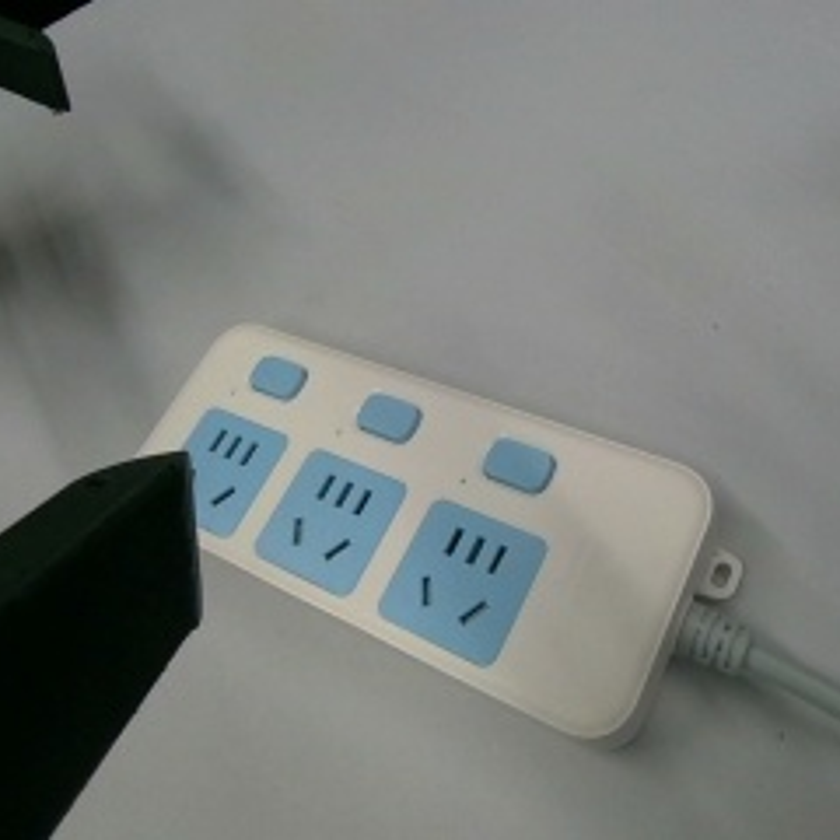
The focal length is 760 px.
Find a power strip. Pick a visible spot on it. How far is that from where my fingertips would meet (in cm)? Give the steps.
Where the fingertips would meet: pixel (542, 464), depth ≈ 11.2 cm
Power strip: pixel (474, 530), depth ≈ 19.5 cm
Forward = object depth − fingertip depth = 19.5 − 11.2 = 8.3 cm
Right of the fingertips ≈ -1.1 cm
Down from the fingertips ≈ 2.2 cm
Straight-line distance = √(forward² + right² + down²) = √(8.3² + (-1.1)² + 2.2²) = 8.7 cm
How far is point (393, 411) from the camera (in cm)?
21.7
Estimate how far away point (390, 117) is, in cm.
32.9
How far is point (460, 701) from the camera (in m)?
0.206
